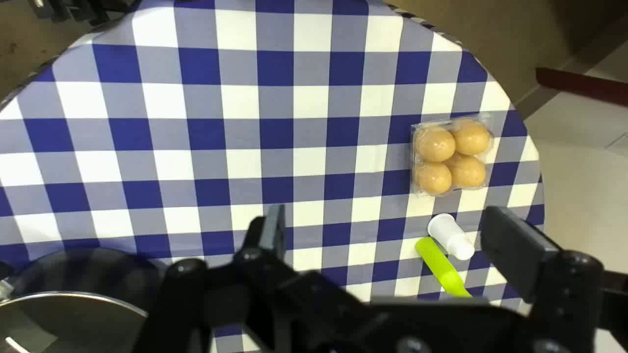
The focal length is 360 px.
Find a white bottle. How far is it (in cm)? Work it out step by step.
Location: (445, 231)
Endpoints: (432, 217), (472, 254)
Apparent size = √((472 − 432)² + (254 − 217)²) = 54 px
Actual size ≈ 8.4 cm
Depth = focal length × actual size / apparent size = 360 × 8.4 / 54 = 56.0 cm
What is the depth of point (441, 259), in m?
0.53
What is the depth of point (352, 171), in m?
0.51
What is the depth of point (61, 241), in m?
0.48
